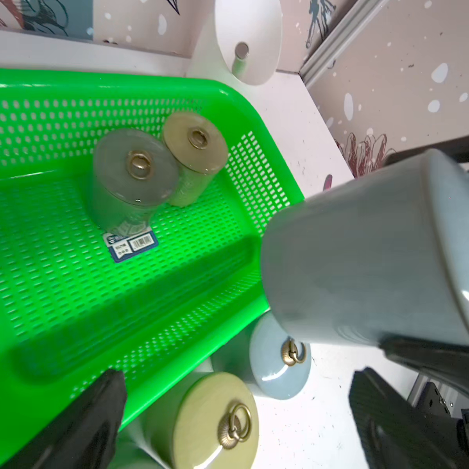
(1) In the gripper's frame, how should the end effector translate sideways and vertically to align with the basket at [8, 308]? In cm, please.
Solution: left: 20.4 and down: 7.6
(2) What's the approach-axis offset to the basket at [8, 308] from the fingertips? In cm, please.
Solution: 11.6
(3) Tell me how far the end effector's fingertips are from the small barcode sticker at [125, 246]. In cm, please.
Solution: 25.0
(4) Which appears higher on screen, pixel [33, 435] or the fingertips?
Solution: the fingertips
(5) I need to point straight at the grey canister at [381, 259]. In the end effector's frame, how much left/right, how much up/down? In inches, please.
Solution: right: 2.0 and up: 1.5
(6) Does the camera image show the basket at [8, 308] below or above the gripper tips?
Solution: above
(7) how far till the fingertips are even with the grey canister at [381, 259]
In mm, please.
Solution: 16
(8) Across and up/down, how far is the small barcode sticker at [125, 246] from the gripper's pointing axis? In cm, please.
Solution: left: 13.2 and down: 6.6
